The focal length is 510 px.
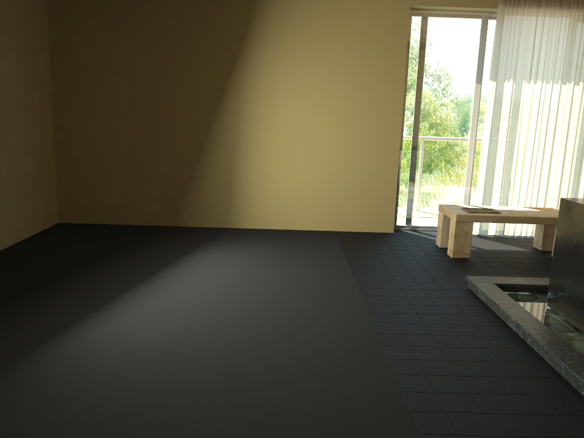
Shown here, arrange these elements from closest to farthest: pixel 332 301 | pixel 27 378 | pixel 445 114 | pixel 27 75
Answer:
1. pixel 27 378
2. pixel 332 301
3. pixel 27 75
4. pixel 445 114

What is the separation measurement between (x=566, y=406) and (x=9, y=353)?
2615mm

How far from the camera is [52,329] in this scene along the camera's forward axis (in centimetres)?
279

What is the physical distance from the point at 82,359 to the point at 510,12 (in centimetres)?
488

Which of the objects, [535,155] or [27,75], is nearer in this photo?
[27,75]

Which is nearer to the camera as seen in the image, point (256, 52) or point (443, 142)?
point (256, 52)

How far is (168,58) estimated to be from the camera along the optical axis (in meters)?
5.08

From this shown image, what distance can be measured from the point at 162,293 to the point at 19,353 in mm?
1022

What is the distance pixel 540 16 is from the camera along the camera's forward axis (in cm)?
501

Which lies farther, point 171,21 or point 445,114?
point 445,114

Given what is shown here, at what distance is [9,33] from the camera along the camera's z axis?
14.1 feet

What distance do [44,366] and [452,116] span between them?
4.51m

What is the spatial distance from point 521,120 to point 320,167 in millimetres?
2113

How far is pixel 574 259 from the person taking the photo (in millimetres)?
3057

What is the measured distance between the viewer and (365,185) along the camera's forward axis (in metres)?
5.34

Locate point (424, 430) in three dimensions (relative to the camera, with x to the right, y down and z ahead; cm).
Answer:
(53, 87, 200)

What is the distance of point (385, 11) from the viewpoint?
5.02 meters

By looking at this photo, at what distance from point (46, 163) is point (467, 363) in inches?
171

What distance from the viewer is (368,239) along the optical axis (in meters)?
5.12

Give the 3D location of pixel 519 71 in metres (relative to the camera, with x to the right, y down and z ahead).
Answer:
(2.29, -1.41, 5.10)

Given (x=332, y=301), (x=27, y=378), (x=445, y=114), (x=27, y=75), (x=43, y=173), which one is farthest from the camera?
(x=445, y=114)

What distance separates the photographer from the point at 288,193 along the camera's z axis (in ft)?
17.5

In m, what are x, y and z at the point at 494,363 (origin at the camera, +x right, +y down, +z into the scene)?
(1.03, 0.78, 2.58)
